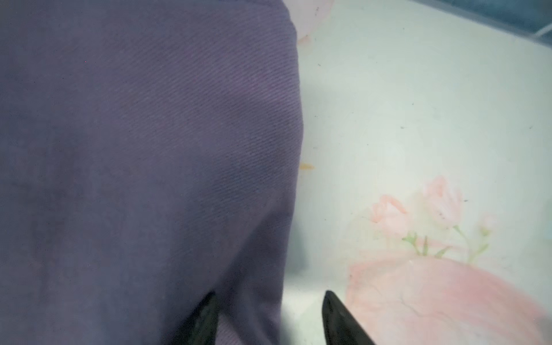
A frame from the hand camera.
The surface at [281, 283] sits 4.1in from the camera.
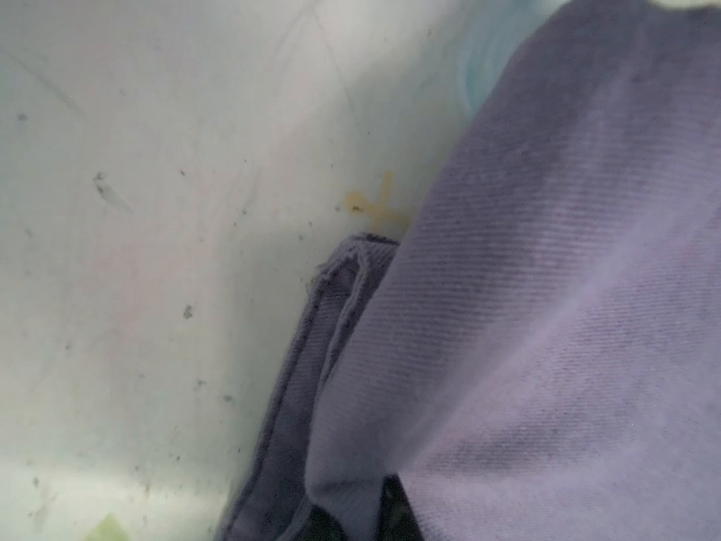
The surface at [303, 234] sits 3.6in from the camera.
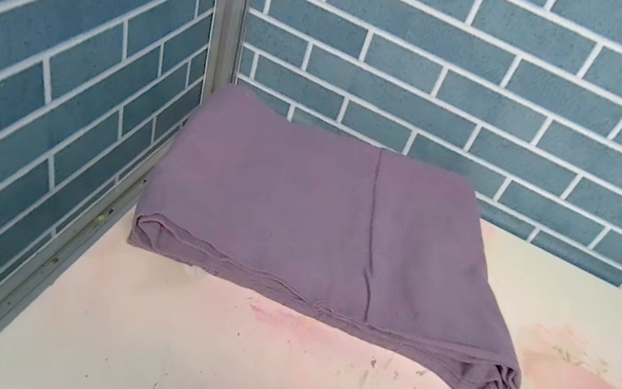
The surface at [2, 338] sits 12.8in from the camera.
